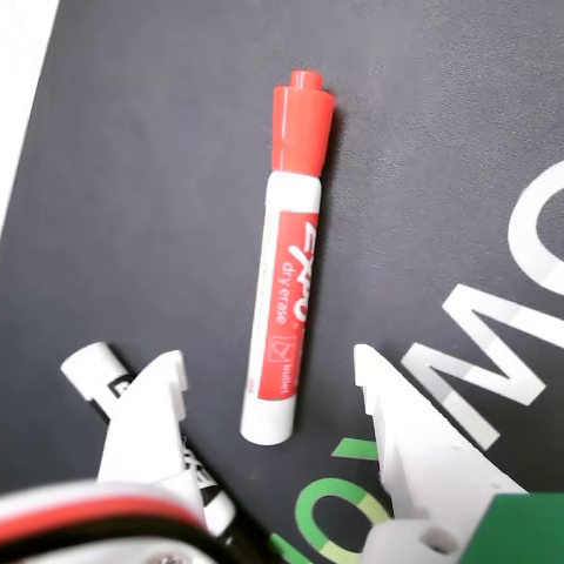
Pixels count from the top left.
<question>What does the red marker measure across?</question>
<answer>0.022 meters</answer>
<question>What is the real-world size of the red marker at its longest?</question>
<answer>0.157 meters</answer>
